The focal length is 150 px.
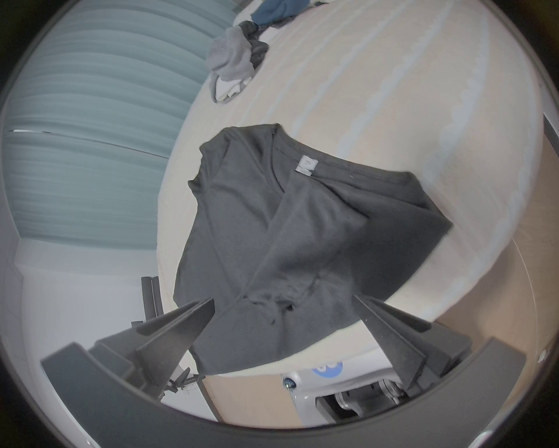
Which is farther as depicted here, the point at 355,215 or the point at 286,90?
the point at 286,90

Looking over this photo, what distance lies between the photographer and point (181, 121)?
107.1 cm

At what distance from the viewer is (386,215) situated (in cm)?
9.7

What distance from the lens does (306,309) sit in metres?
0.130

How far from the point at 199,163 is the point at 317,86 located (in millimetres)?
378

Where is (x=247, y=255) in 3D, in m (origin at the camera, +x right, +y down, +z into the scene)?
(-0.045, 0.043, 0.204)

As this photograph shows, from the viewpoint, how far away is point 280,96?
0.198m

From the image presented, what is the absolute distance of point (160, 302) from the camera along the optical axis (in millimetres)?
1600

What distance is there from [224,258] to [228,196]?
106 mm

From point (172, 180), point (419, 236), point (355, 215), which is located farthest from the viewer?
point (172, 180)

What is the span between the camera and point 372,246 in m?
0.101

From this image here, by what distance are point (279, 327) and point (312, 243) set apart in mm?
105

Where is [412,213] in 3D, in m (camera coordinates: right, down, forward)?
(0.094, -0.008, 0.085)

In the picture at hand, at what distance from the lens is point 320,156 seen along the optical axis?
5.78 inches

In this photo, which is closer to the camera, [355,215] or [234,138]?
[355,215]

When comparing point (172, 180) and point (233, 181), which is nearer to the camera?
point (233, 181)

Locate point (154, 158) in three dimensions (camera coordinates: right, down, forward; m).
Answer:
(-1.263, -0.667, 1.178)

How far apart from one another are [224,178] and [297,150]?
0.157 meters

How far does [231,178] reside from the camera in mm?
250

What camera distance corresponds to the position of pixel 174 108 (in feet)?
3.124

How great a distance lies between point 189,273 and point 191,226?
127mm

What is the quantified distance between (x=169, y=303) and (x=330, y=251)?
2.664 feet

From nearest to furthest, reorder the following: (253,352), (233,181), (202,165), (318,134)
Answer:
(318,134) → (253,352) → (233,181) → (202,165)
